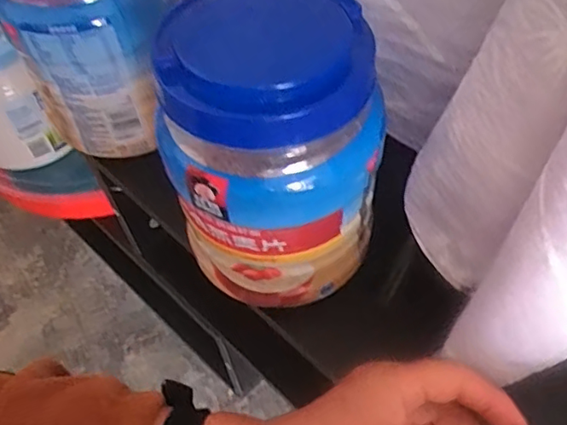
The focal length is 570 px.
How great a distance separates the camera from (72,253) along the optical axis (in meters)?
0.966

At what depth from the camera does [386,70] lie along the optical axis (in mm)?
355

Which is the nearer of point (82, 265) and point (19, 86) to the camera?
point (19, 86)

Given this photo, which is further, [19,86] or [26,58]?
[19,86]

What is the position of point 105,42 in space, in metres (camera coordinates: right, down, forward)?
(-0.130, -0.125, 0.416)

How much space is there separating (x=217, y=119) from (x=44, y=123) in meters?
0.436

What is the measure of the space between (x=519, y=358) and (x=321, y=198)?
140 millimetres

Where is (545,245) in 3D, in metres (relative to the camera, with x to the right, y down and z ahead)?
(0.112, 0.014, 0.240)

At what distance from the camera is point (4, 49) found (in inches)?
22.95

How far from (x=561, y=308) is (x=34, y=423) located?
263 mm

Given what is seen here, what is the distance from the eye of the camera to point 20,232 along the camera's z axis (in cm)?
100.1

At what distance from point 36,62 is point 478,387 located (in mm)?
367

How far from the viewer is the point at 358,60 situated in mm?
304

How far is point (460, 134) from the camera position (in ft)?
0.924

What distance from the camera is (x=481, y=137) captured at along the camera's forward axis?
26.8 centimetres

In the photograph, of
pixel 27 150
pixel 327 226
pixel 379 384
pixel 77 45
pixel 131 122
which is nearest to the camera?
pixel 379 384

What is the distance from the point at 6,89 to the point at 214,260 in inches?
14.16

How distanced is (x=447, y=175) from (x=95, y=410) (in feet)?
0.733

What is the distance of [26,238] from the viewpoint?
0.992 metres

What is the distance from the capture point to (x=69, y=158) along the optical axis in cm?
70.5

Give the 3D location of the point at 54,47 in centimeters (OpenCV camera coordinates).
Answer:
(-16.0, -11.6, 40.0)

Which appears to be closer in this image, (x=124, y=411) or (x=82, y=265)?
(x=124, y=411)

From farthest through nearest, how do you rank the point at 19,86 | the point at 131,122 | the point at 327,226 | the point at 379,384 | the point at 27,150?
1. the point at 27,150
2. the point at 19,86
3. the point at 131,122
4. the point at 327,226
5. the point at 379,384
